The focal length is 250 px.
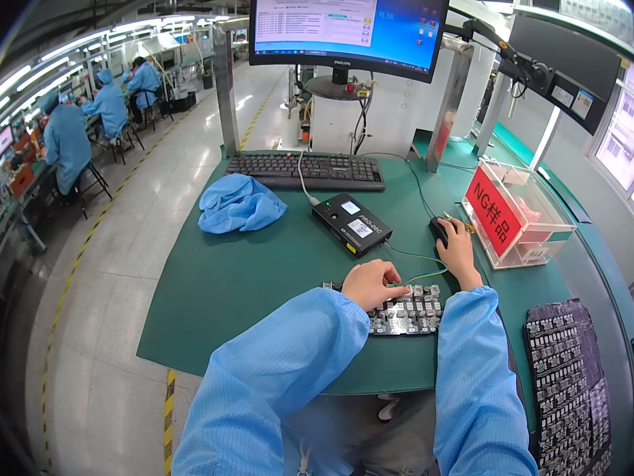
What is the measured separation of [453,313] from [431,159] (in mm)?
496

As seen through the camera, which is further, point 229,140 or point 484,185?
point 229,140

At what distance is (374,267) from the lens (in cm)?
39.7

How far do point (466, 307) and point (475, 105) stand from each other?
83.6 centimetres

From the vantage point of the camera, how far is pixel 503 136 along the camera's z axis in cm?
104.4

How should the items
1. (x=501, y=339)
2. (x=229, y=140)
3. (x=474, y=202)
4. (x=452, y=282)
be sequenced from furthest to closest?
(x=229, y=140)
(x=474, y=202)
(x=452, y=282)
(x=501, y=339)

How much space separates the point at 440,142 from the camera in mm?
625

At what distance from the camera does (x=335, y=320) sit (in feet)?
1.101

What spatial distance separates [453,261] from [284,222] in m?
0.366

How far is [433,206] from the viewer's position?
0.589 metres

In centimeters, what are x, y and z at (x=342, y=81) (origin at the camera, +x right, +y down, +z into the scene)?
(5.7, -38.8, 51.5)

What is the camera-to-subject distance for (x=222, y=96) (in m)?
0.551

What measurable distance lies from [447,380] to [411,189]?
490mm

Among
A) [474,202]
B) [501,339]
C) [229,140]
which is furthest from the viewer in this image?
[229,140]

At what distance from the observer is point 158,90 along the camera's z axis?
1.989 m

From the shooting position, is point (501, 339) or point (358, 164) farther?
point (358, 164)

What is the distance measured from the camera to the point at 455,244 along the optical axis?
0.452 meters

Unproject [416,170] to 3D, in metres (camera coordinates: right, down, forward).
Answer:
(0.303, -0.207, 0.690)

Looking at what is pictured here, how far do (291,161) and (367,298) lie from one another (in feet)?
1.438

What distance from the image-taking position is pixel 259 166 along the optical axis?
2.089ft

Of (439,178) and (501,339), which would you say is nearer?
(501,339)

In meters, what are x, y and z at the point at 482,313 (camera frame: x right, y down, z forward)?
(0.281, 0.131, 0.336)

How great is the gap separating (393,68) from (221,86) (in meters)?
0.438
